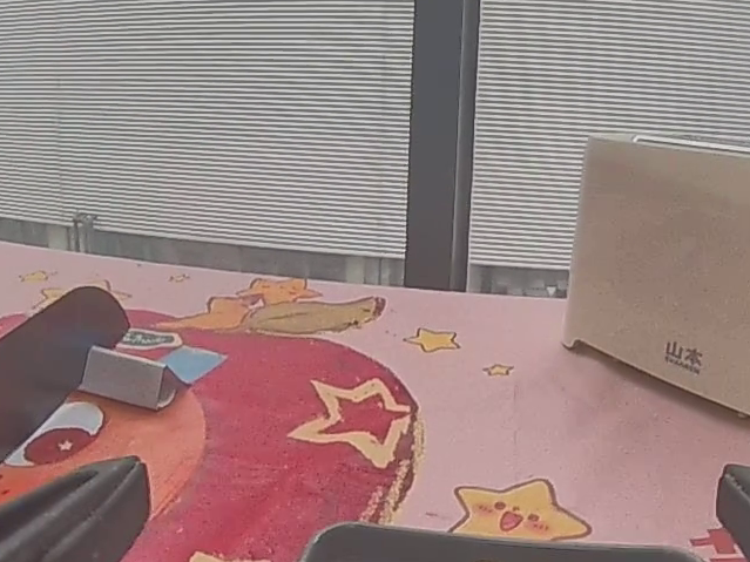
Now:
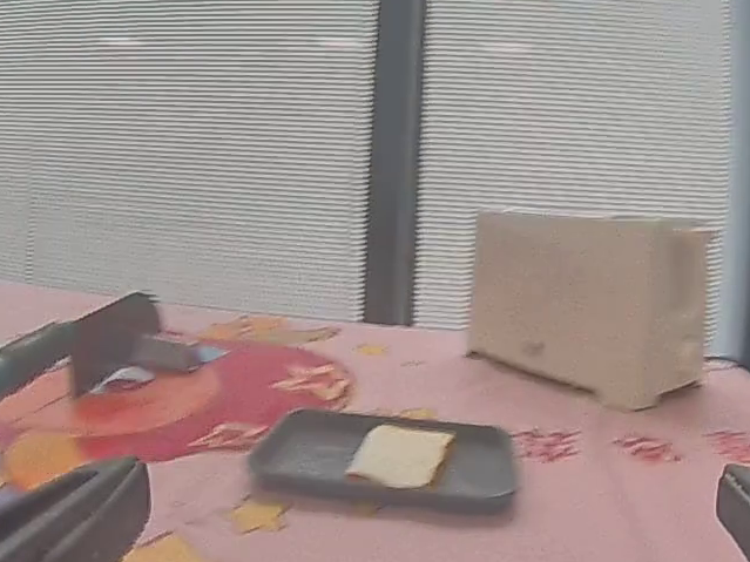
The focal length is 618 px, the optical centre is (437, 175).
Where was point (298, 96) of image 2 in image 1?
[328, 2]
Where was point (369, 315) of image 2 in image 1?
[414, 253]
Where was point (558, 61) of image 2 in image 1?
out of view
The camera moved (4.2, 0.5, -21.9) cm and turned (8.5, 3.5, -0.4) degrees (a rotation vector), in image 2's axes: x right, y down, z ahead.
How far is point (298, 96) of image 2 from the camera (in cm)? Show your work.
In image 1: (328, 2)
Lens distortion: small
Without the rotation = (328, 2) rotated by (-8.5, -3.5, 0.4) degrees = (293, 95)
Disparity in x = 293 - 298 = -5 px, too small to triangulate
Estimated depth ≈ 116.0 cm
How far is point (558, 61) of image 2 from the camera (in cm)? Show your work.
In image 1: out of view, so can't triangulate
Estimated depth ≈ 109.2 cm
